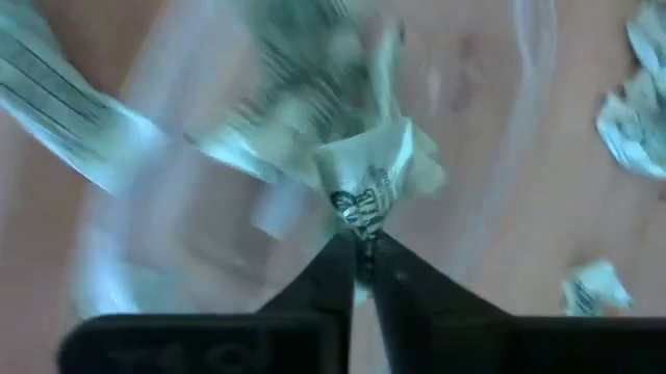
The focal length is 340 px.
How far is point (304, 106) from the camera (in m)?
0.121
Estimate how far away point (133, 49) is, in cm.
10.9
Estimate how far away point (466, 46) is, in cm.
14.9
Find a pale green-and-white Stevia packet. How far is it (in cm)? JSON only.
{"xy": [98, 135], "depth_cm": 10.3}
